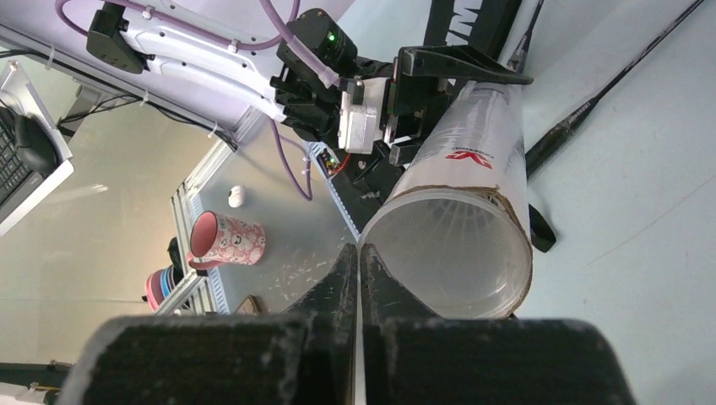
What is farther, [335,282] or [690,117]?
[690,117]

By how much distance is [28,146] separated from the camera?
59.6cm

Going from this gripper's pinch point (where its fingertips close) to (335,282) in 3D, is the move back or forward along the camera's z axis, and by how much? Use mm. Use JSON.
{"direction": "back", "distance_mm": 53}

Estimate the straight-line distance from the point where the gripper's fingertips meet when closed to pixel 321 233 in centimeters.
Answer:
51.0

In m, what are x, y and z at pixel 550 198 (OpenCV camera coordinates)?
(0.231, -0.005, 0.442)

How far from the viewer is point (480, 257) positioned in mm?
158

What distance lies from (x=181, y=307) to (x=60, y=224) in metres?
1.100

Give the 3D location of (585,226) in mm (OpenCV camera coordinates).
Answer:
(257, 27, 413)

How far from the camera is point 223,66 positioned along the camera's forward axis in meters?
0.433

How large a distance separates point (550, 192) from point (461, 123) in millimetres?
277

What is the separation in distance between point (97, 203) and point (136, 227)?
223 millimetres

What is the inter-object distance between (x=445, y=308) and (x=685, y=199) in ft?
1.187

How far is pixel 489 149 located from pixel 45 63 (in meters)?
0.785

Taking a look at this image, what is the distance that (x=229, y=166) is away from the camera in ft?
2.942

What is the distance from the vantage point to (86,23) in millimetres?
622

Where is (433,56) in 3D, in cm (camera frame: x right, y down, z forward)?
(6.2, -12.6, 31.1)

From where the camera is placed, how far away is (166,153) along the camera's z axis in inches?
47.02

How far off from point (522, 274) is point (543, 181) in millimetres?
351

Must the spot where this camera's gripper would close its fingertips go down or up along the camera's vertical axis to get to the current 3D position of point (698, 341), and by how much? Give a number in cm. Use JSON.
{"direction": "down", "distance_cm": 11.1}

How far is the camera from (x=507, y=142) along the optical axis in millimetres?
208

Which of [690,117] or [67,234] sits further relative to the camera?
[67,234]

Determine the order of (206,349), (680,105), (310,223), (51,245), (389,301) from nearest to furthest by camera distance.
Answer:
(206,349) < (389,301) < (680,105) < (310,223) < (51,245)

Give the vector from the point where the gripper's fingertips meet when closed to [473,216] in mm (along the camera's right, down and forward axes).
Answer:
(49, -12, 6)

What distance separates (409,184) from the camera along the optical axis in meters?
0.156

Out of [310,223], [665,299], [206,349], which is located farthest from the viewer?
[310,223]

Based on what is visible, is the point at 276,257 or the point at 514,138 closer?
the point at 514,138

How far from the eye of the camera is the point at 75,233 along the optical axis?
1557 millimetres
